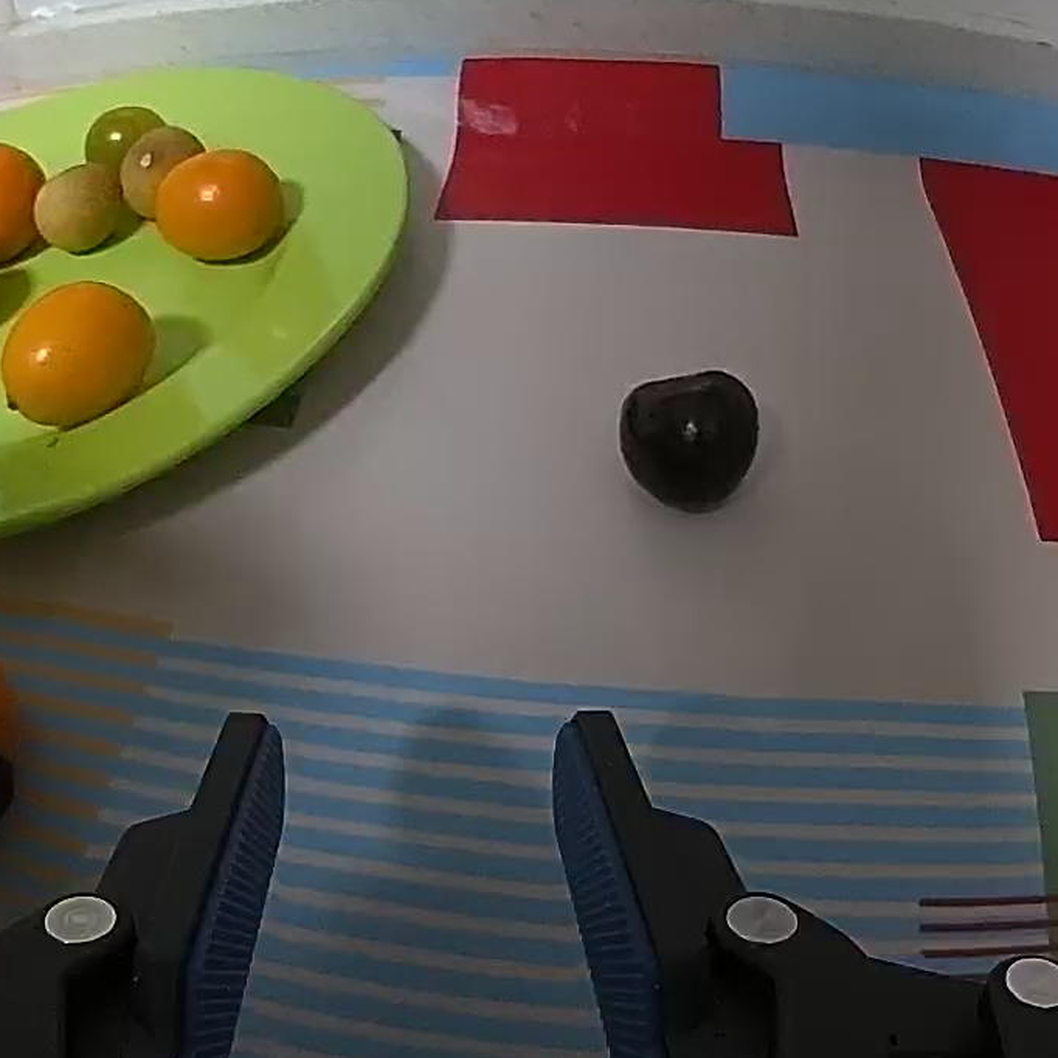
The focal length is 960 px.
Question: Where, left or right, would the loose dark plum be in a left-right mirrored copy of the picture?
Answer: left

Question: If a marble started at the loose dark plum and rolled straight toward the right edge of the photo, would it cross the photo's centre line?
Answer: no

